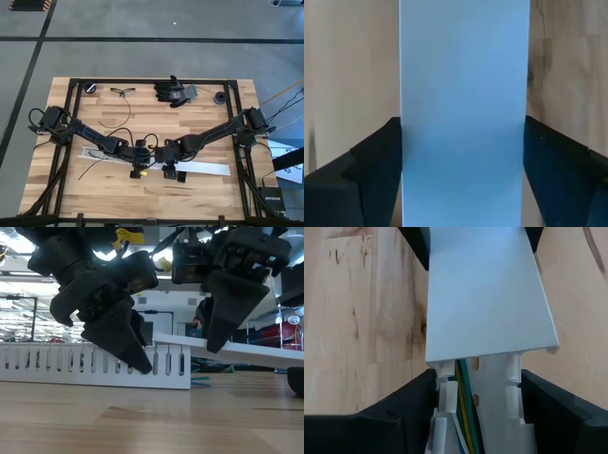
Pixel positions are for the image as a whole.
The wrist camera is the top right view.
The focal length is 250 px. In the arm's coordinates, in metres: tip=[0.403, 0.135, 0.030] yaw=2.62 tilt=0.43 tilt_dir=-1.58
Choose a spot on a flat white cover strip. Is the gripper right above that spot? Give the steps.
Flat white cover strip: at (463, 89)
Where the gripper would land: (464, 131)
Offset right in the image ≈ 0.001 m
Offset up in the image ≈ 0.018 m
Image right, in the arm's axes = (cos(yaw), sin(yaw)) = (cos(2.62), sin(2.62)) = (-0.867, 0.498)
Image up, in the arm's axes = (-sin(yaw), cos(yaw)) = (-0.498, -0.867)
Move = offset right * image right + offset up * image up = 0.001 * (-0.867, 0.498) + 0.018 * (-0.498, -0.867) = (-0.010, -0.015) m
Target = tip + move = (0.403, 0.135) + (-0.010, -0.015) = (0.393, 0.120) m
Length of the move = sqrt((-0.010)^2 + (-0.015)^2) = 0.018 m
Lined up (within 0.02 m)? 0.018 < 0.02, so yes
